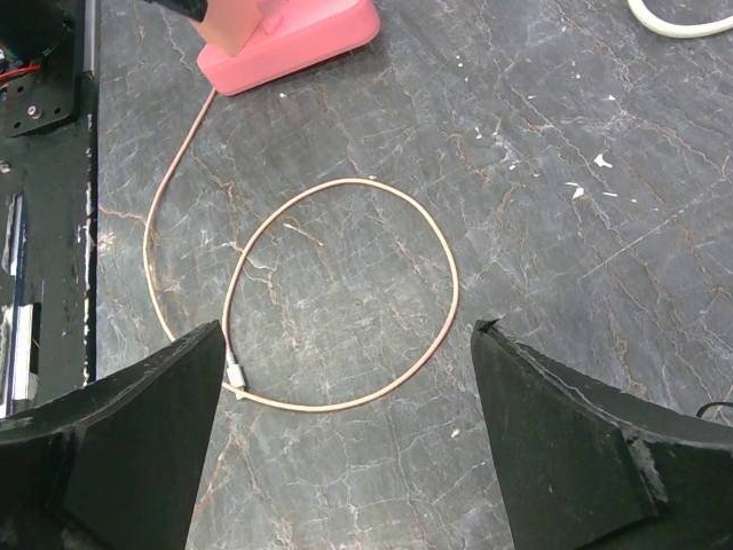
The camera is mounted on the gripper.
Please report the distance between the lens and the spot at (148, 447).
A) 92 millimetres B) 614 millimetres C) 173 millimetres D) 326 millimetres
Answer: A)
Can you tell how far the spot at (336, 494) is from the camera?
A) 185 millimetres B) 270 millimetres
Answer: B)
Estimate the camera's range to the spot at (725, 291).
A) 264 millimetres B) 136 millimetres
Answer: A)
